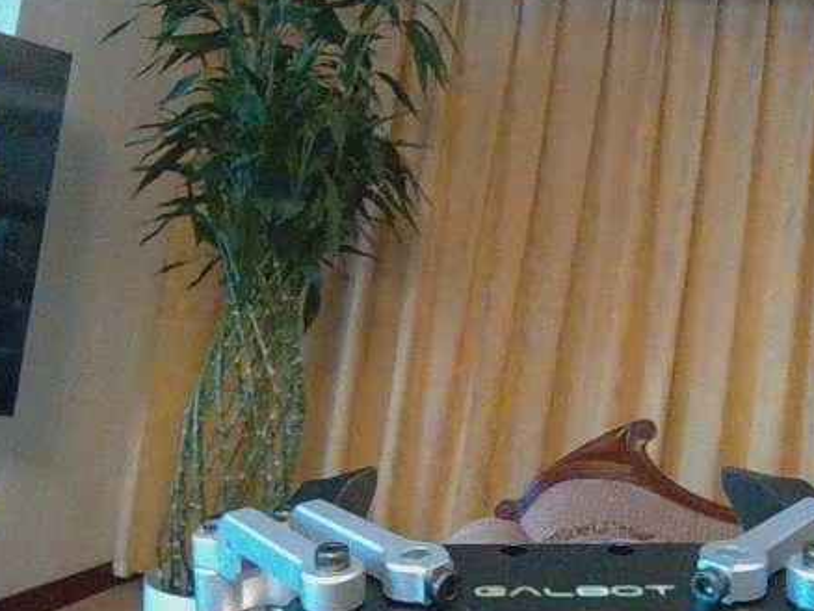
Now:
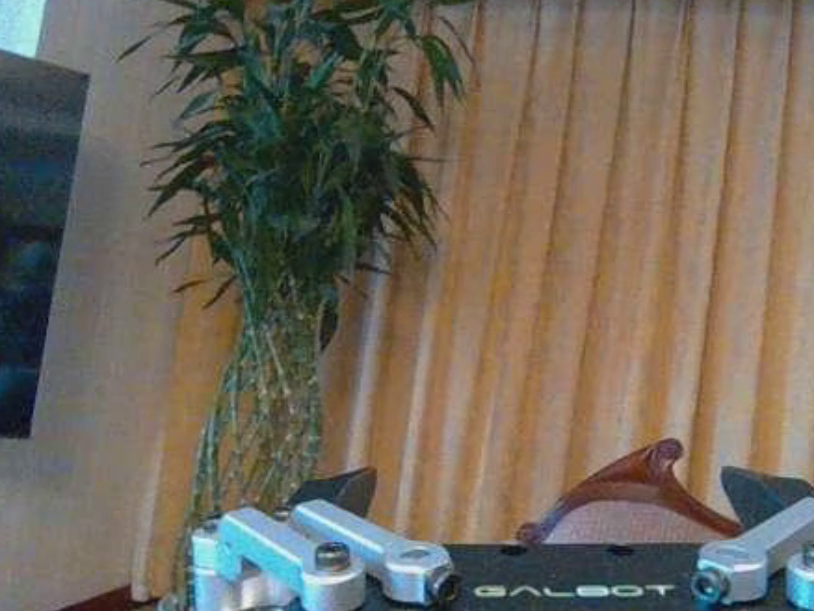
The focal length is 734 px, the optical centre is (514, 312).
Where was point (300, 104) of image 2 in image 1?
[284, 88]
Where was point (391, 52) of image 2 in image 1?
[375, 37]
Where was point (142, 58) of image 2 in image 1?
[125, 39]
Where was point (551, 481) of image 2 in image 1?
[528, 460]
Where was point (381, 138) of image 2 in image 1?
[365, 122]
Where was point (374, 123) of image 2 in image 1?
[358, 107]
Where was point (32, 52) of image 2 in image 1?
[12, 30]
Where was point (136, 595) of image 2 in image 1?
[119, 571]
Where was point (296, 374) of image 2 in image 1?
[280, 354]
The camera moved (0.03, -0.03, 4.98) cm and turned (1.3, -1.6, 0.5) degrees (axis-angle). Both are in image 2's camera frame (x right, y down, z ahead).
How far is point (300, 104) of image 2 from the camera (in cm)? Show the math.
In image 1: (284, 88)
Lens distortion: small
Corrected for the turn = (284, 88) rotated by (-1.3, 1.6, -0.5) degrees = (306, 110)
Shift in x = 306 - 300 = 6 px, too small to triangulate
Depth: about 177.8 cm
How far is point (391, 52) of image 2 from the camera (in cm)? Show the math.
In image 1: (375, 37)
Lens distortion: small
Corrected for the turn = (375, 37) rotated by (-1.3, 1.6, -0.5) degrees = (395, 58)
Shift in y = 58 - 52 = 6 px, too small to triangulate
Depth: about 206.1 cm
